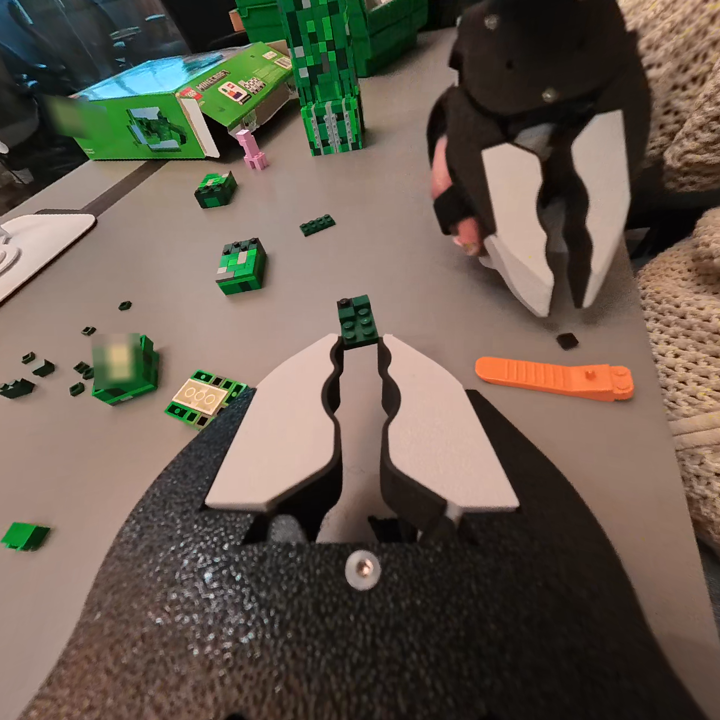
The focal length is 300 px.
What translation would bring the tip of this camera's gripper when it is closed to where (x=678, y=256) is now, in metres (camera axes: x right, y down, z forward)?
(0.270, -0.079, 0.113)

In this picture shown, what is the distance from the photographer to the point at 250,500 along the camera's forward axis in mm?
63

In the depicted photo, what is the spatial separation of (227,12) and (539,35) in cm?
162.8

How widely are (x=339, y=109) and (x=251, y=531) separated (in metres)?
0.428

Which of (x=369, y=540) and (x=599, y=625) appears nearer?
(x=599, y=625)

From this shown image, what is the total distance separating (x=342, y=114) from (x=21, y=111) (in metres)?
3.120

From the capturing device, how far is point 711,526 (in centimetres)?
16.5

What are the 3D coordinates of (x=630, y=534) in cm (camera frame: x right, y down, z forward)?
(11.2, 7.2, 12.5)

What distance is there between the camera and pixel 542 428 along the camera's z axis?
15.5 cm

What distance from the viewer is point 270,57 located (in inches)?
18.41

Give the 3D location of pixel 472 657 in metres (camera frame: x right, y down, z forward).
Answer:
(0.015, 0.040, 0.041)

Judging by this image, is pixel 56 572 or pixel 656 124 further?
pixel 656 124

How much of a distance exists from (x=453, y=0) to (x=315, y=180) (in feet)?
2.132

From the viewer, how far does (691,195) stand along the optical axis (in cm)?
29.1

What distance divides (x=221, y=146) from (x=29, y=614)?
1.695 feet

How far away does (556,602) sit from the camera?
0.046 m

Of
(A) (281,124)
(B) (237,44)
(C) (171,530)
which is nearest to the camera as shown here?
(C) (171,530)

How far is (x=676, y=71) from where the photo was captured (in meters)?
0.214

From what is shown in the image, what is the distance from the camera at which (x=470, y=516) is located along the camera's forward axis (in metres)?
0.062

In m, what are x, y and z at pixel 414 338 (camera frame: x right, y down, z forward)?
(0.036, -0.014, 0.200)

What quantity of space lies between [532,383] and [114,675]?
0.588 ft

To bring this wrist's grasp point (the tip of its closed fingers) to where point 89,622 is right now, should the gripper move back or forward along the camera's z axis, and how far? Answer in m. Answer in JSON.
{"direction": "back", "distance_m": 0.097}

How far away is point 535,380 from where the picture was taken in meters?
0.164

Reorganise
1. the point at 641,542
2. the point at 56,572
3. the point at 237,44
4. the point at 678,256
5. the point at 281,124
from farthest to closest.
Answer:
the point at 237,44 > the point at 281,124 > the point at 678,256 > the point at 56,572 > the point at 641,542

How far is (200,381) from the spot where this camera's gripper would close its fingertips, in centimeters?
11.1

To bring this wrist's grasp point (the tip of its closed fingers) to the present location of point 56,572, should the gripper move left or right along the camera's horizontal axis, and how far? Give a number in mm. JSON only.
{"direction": "left", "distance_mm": 153}
